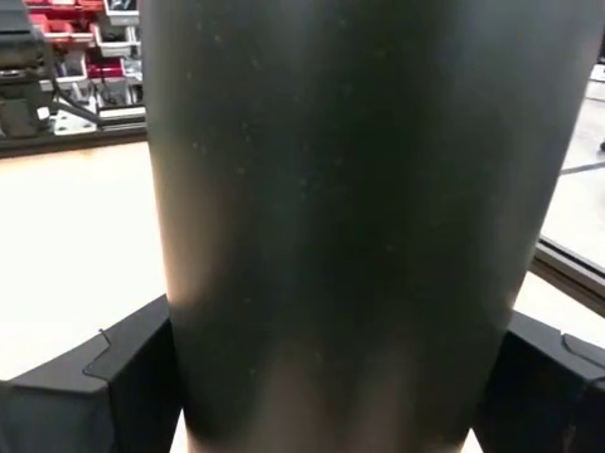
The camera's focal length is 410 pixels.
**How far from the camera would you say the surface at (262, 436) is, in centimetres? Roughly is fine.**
7

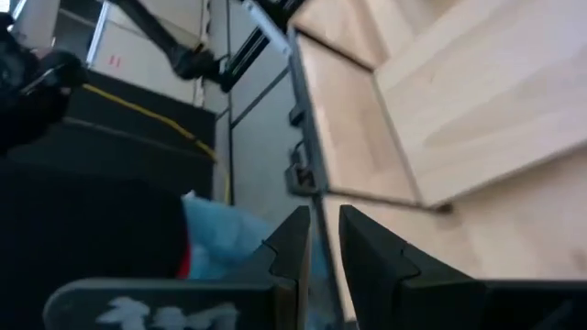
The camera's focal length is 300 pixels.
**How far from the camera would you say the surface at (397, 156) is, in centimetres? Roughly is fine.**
34

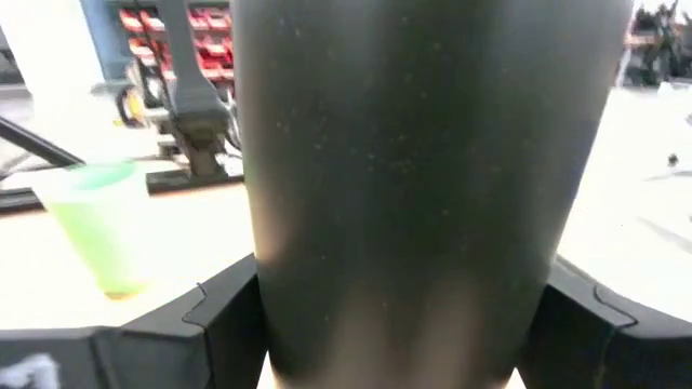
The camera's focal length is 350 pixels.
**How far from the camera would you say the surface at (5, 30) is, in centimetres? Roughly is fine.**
404

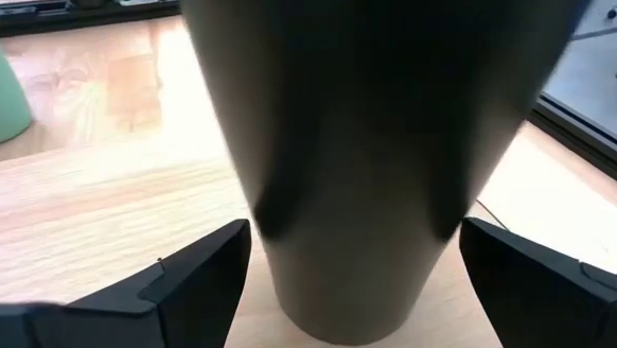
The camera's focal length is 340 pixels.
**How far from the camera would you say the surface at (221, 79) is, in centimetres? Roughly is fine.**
6

